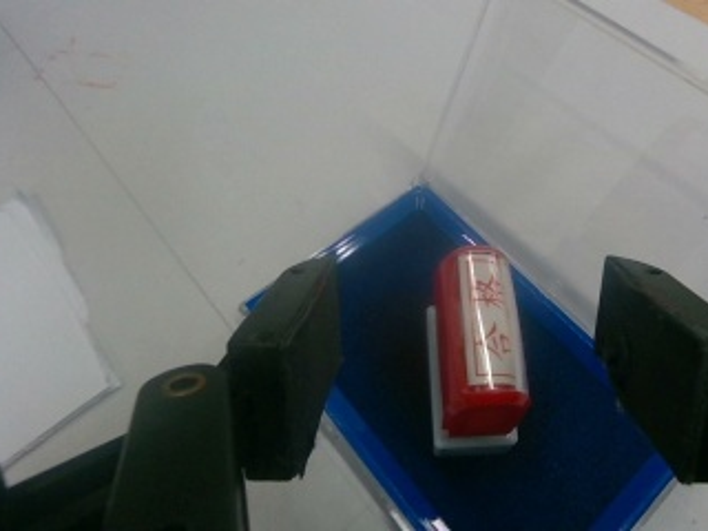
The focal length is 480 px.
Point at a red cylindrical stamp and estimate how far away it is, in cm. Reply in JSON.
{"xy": [483, 383], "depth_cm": 11.5}
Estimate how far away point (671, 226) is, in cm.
20.4
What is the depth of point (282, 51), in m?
0.26
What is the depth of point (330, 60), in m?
0.26
